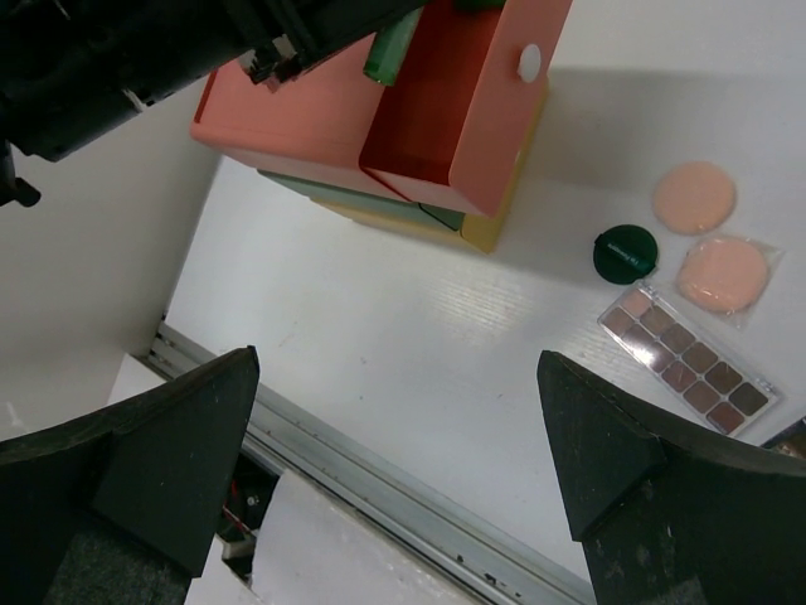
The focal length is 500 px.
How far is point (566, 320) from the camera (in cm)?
44.1
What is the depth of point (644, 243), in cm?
41.5
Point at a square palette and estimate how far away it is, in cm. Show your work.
Position in the image: (728, 396)
Opposite edges: (666, 387), (708, 337)
Size in the image = √((708 − 666)² + (387 − 337)²) = 65 px
Physical size ≈ 5.0 cm
Distance from the camera = focal length × physical size ÷ size in the image = 500 × 5.0 ÷ 65 = 38.5 cm
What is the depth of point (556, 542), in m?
0.410
